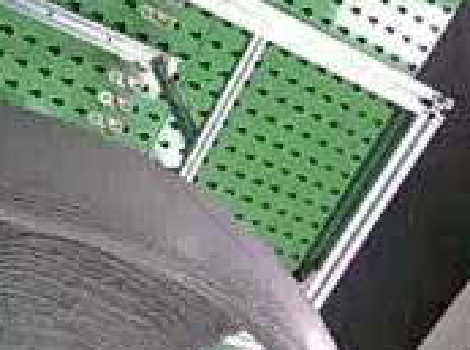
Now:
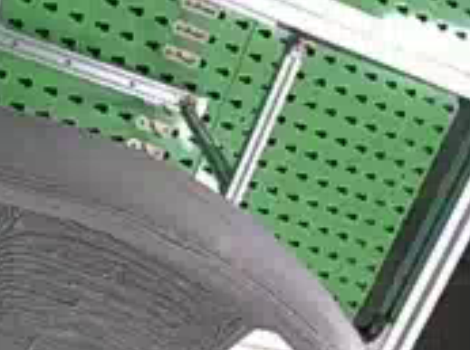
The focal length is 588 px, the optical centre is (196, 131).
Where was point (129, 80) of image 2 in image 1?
[106, 36]
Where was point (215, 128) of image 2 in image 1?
[184, 87]
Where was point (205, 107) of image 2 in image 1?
[175, 66]
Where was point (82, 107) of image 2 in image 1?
[59, 57]
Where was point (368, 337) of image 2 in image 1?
[297, 281]
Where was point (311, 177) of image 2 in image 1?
[268, 139]
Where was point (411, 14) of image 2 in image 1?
out of view
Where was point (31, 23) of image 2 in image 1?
out of view
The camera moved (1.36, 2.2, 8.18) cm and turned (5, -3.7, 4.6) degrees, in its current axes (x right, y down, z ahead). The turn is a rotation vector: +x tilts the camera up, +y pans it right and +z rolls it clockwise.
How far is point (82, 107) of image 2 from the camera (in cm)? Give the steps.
In image 1: (59, 57)
Lens distortion: small
Without the rotation = (59, 57) rotated by (-5, 3.7, -4.6) degrees = (96, 119)
Parallax in x = 96 - 82 = 14 px
Pixels from centre = 96 - 196 = -100 px
Depth = (focal length · move right - pixels from centre · move ahead) / parallax = (588 · 1.36 - (-100) · 8.18) / 14 = (799.68 - (-818)) / 14 = 1617.68 / 14 = 115.5 cm
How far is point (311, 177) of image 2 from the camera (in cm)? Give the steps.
In image 1: (268, 139)
Lens distortion: small
Without the rotation = (268, 139) rotated by (-5, 3.7, -4.6) degrees = (310, 183)
Parallax in y = 183 - 177 = 6 px, too small to triangulate
Depth ≈ 125.6 cm
